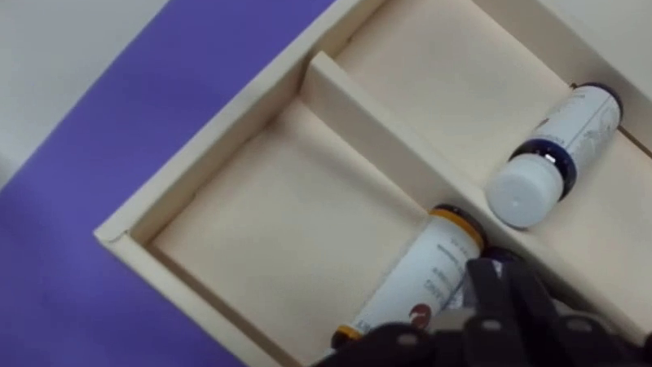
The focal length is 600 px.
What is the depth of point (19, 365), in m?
0.182
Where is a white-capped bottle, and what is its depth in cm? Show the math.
Pixel: (532, 183)
Opposite edges: (532, 133), (580, 176)
Span in pixels = sqrt((580 - 532)^2 + (176 - 133)^2) = 64 px
Physical span: about 2.3 cm
Distance from the camera = focal length * physical span / span in pixels = 600 * 2.3 / 64 = 21.6 cm
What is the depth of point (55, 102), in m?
0.203
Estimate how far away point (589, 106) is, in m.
0.234
